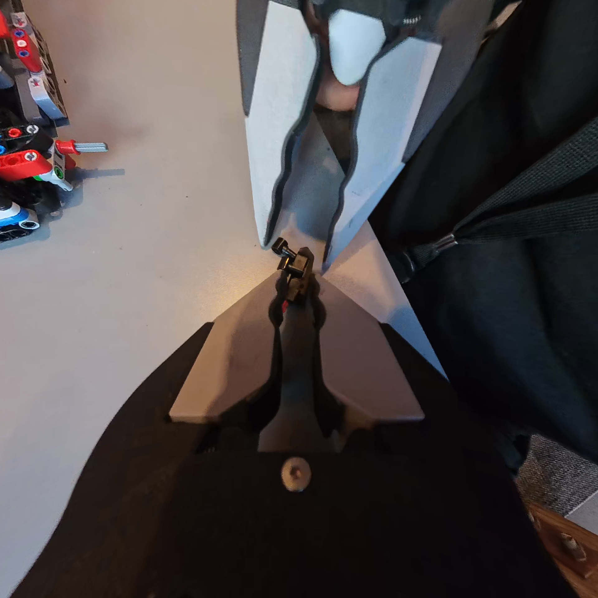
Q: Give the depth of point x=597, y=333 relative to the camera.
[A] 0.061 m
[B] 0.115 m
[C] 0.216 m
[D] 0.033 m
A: [B]
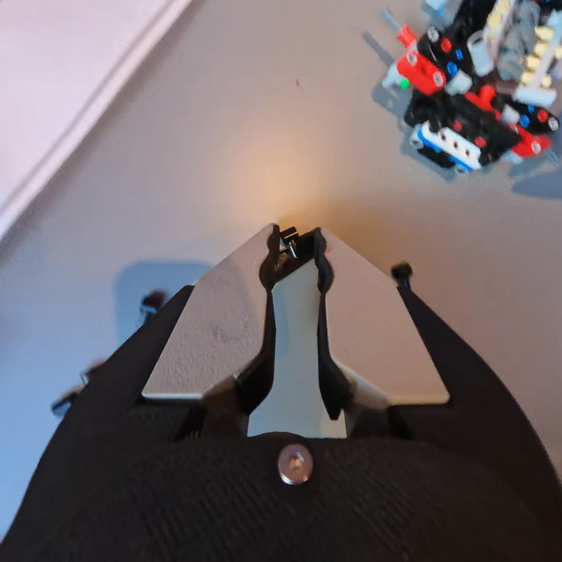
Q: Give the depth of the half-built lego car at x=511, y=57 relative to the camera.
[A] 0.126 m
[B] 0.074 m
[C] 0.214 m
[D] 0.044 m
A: [A]
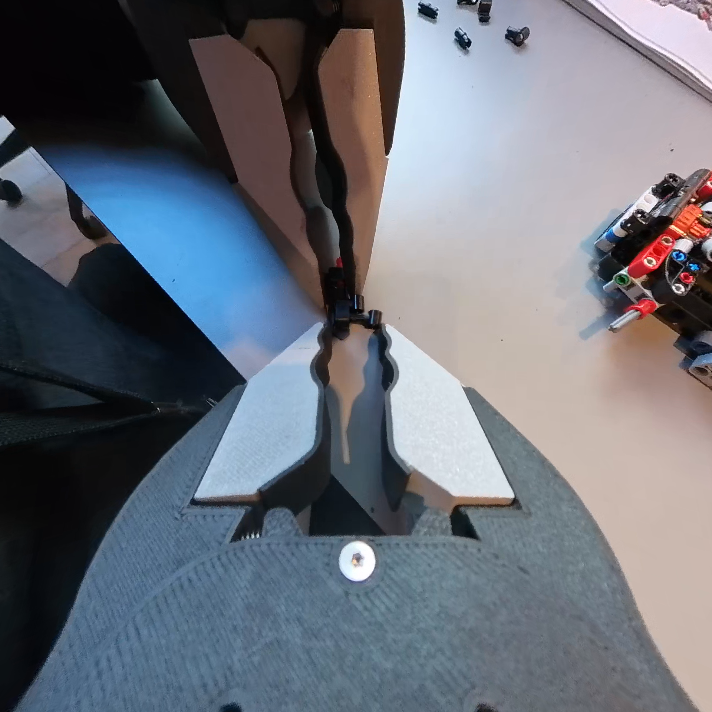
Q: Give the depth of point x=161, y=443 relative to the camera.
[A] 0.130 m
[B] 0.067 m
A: [A]
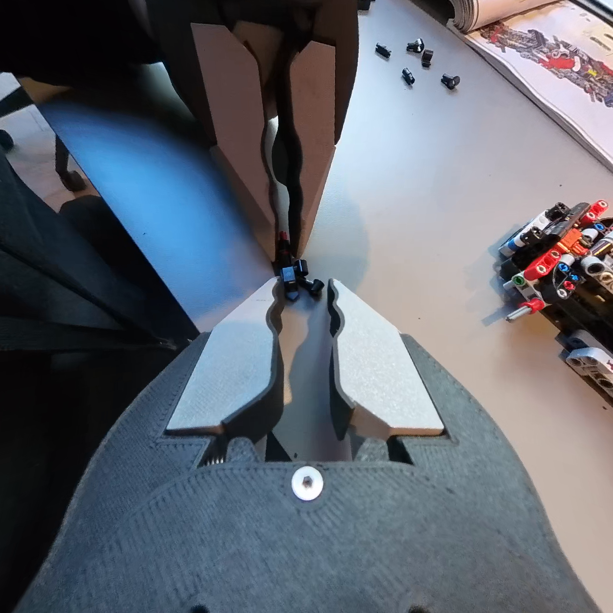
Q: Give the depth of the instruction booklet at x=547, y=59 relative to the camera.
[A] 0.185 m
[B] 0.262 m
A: [B]
